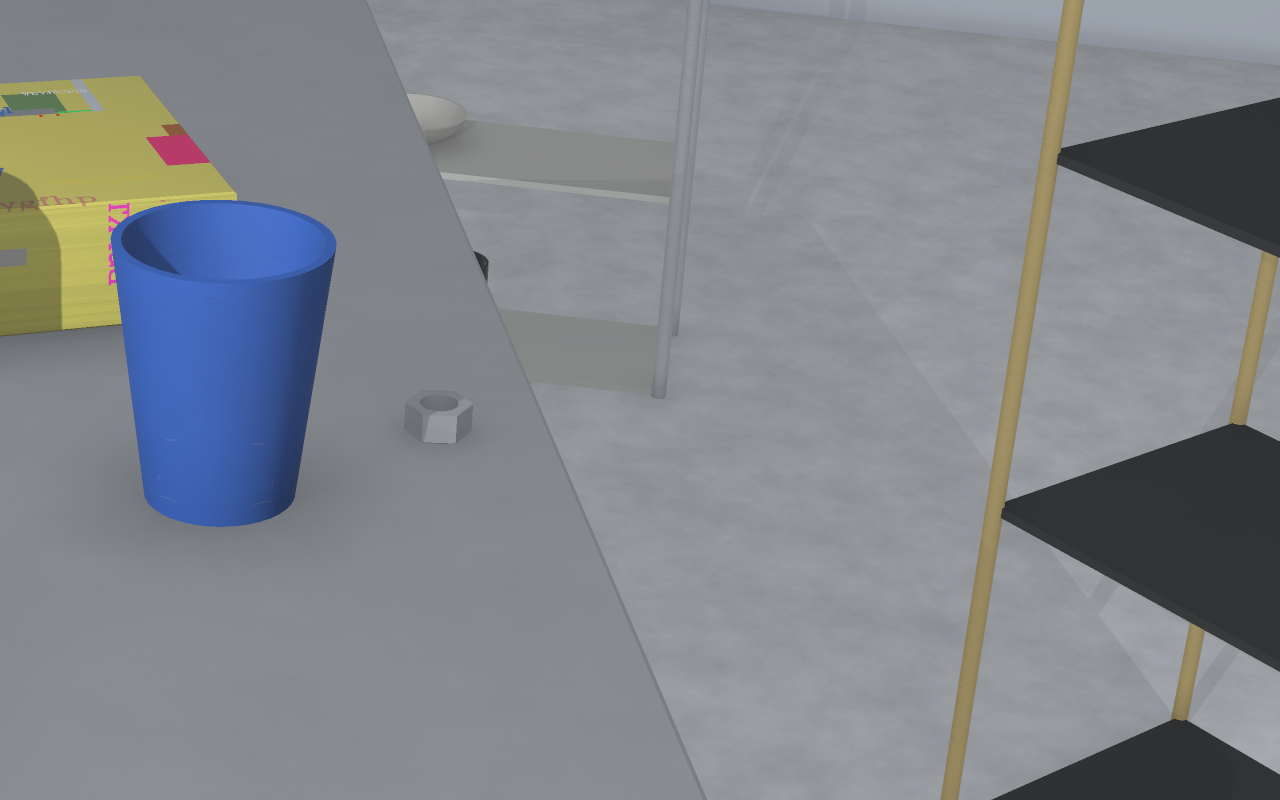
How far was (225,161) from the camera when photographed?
3.568 feet

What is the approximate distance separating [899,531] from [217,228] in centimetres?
173.2

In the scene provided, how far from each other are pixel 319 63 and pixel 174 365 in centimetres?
45.8

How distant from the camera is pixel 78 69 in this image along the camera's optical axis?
1176mm

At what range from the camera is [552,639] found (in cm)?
76.0

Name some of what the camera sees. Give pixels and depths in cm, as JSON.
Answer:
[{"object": "cup", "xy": [221, 352], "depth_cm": 77.2}]

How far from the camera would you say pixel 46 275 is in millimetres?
908

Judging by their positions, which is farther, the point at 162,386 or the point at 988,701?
the point at 988,701

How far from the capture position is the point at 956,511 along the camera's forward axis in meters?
2.549

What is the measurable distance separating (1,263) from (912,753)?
4.476ft

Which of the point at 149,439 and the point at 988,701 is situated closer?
the point at 149,439

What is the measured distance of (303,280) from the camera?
0.773 metres

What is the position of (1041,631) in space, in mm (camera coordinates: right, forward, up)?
(354, 2349, -204)

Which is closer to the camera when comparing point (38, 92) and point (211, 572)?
point (211, 572)

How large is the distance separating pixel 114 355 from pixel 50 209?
0.054 metres

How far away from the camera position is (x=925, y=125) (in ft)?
11.770

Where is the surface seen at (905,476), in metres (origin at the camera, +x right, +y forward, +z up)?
(0.260, 2.608, -0.075)

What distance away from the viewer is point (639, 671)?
29.44 inches
